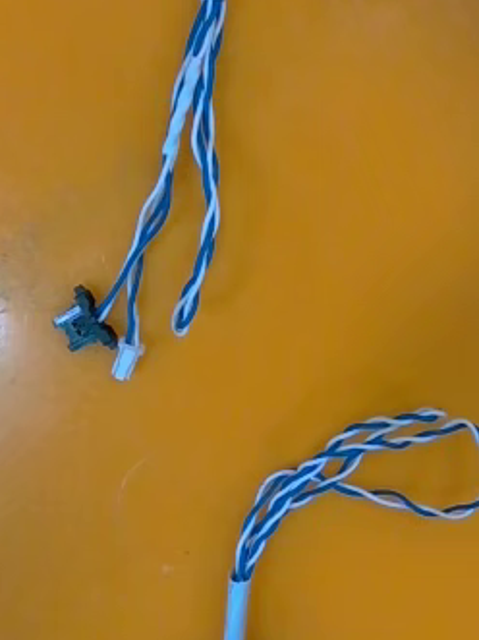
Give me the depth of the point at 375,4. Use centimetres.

approximately 15.9 cm

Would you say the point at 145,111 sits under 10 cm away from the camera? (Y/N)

N

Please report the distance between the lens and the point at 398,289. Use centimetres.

approximately 17.0 cm

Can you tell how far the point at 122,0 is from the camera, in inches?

approximately 6.4 in

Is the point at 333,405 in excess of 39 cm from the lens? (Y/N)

N

